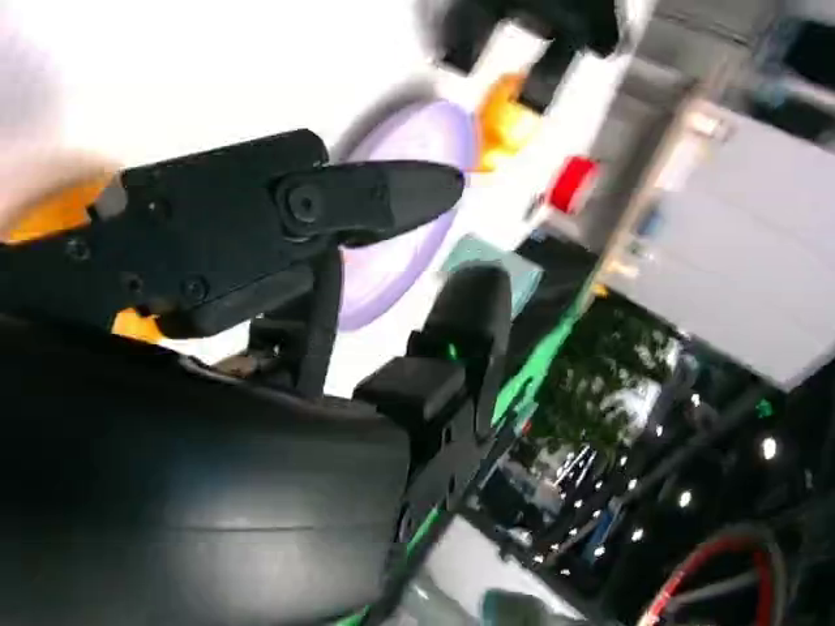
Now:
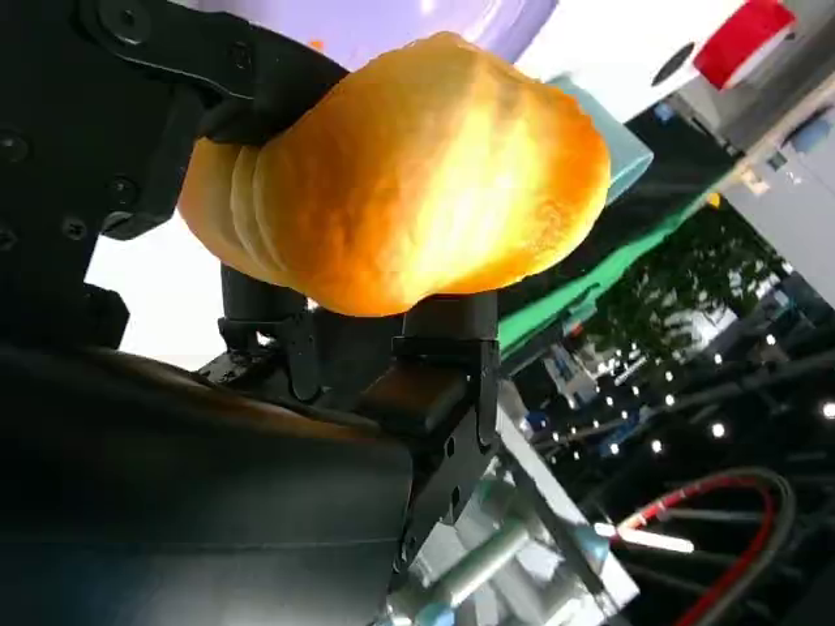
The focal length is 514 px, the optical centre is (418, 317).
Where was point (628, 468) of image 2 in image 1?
[619, 565]
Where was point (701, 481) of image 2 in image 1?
[691, 555]
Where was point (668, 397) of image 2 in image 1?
[631, 482]
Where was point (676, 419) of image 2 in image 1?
[644, 502]
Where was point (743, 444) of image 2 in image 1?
[714, 507]
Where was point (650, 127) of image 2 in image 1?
[532, 248]
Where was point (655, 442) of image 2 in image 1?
[636, 531]
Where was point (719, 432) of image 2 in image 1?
[686, 500]
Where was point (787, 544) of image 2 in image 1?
[791, 592]
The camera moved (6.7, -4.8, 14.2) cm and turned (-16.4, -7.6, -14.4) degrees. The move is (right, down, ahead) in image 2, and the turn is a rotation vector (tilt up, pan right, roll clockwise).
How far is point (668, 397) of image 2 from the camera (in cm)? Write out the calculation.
In image 1: (631, 482)
Lens distortion: small
Without the rotation = (631, 482) rotated by (16.4, 7.6, 14.4) degrees = (668, 391)
Parallax in y = 391 − 397 = -6 px, too small to triangulate
Estimated depth ≈ 489.4 cm
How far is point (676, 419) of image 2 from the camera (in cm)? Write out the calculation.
In image 1: (644, 502)
Lens distortion: small
Without the rotation = (644, 502) rotated by (16.4, 7.6, 14.4) degrees = (674, 412)
Parallax in y = 412 − 419 = -7 px, too small to triangulate
Estimated depth ≈ 489.6 cm
